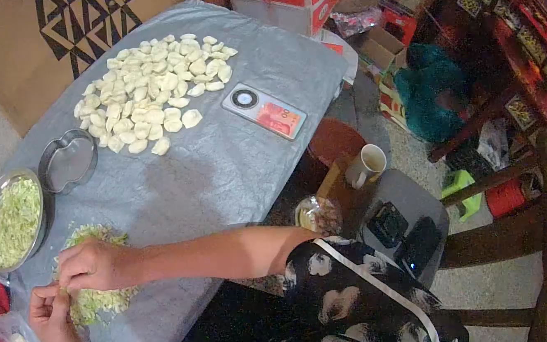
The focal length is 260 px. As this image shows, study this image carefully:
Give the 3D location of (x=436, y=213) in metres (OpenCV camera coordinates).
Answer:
(0.436, 0.098, 0.565)

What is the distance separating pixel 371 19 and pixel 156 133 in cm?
125.3

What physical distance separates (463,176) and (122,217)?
1818mm

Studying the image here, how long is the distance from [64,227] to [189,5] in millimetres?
740

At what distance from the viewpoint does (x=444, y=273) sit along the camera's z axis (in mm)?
1242

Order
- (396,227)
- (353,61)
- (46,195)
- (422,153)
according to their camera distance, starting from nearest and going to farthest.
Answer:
(46,195), (396,227), (353,61), (422,153)

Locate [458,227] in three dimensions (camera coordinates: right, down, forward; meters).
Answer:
(1.268, 0.332, 1.350)

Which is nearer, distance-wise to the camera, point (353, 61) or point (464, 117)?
point (353, 61)

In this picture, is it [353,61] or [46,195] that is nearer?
[46,195]

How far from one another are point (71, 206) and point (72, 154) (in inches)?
4.92

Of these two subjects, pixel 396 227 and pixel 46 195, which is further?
pixel 396 227

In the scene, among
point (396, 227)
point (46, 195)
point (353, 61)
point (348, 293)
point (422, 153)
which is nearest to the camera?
point (348, 293)

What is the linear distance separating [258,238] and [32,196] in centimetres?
44.1

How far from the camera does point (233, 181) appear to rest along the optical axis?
437mm

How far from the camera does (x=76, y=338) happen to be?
0.714 ft

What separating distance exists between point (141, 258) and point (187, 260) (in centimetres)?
6.3

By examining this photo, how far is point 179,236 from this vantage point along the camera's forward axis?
37.8 centimetres

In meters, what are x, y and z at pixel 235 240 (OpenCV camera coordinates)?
(-0.052, 0.096, 0.340)

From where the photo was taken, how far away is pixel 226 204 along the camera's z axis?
1.370 ft

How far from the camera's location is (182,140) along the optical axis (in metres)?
0.45

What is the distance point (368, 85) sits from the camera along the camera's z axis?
157.3cm

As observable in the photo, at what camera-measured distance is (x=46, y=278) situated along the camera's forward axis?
28.9 centimetres

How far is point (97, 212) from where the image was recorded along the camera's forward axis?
1.198ft
